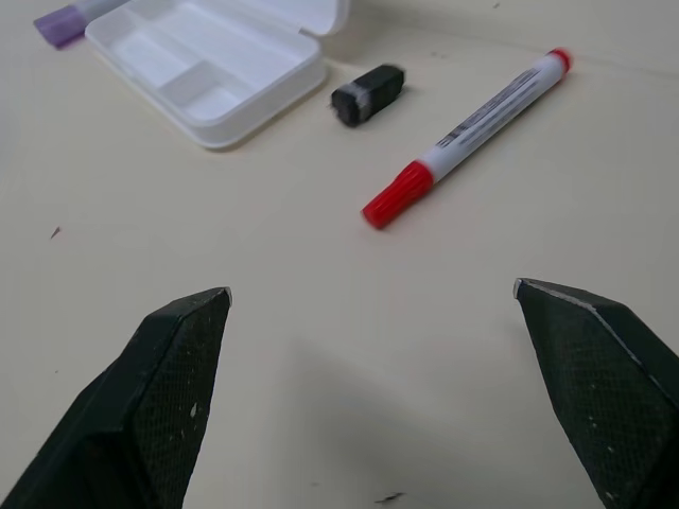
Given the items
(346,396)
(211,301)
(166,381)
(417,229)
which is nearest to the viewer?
(166,381)

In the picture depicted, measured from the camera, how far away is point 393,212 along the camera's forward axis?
181 millimetres

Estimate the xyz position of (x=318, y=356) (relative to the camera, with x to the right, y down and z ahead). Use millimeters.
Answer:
(-5, 35, 141)

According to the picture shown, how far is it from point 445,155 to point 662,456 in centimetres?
14.8

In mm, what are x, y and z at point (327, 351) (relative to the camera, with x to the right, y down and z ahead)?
(-2, 33, 142)

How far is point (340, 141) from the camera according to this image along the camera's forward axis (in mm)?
218

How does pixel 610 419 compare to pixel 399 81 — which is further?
pixel 399 81

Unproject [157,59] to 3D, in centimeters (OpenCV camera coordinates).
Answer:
(-12.4, -13.8, 29.2)

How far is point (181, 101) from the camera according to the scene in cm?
25.0

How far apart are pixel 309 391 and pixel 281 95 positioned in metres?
0.17

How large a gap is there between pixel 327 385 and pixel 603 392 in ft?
0.26

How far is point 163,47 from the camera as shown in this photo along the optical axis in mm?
301

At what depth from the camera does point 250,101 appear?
0.22 m

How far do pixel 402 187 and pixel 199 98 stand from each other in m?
0.15

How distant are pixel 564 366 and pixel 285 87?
20.4cm

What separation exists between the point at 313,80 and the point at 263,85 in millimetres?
31

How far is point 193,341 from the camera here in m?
0.08

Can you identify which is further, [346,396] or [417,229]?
[417,229]

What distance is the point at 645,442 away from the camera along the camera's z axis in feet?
0.20

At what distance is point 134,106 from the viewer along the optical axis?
0.876 ft

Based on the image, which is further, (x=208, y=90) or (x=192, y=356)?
(x=208, y=90)

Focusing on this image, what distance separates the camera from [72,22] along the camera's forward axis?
0.33 m

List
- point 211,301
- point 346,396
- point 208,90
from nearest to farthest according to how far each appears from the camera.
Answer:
point 211,301 → point 346,396 → point 208,90
